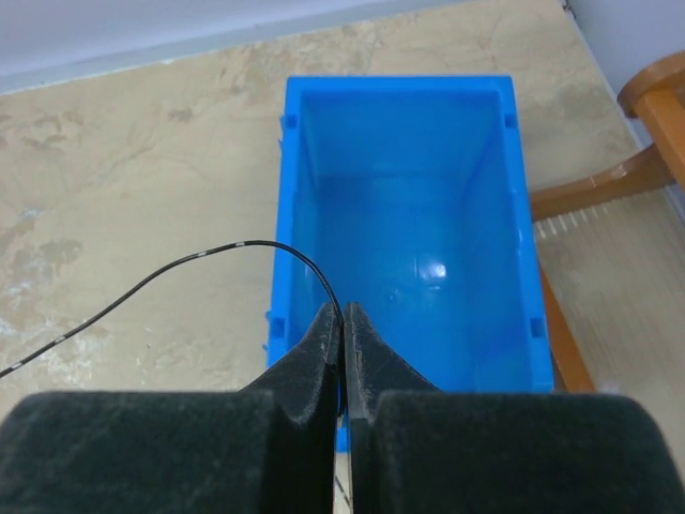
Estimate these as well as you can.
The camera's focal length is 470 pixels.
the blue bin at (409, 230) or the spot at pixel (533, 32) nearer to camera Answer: the blue bin at (409, 230)
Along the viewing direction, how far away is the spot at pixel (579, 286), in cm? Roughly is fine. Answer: about 37 centimeters
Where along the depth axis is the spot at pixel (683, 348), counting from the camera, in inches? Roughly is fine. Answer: about 14 inches
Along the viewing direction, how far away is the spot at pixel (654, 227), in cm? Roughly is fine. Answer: about 39 centimeters
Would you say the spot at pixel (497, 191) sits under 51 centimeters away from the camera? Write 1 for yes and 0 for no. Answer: 1
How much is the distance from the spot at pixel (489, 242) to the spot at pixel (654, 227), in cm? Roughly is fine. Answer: about 18 centimeters
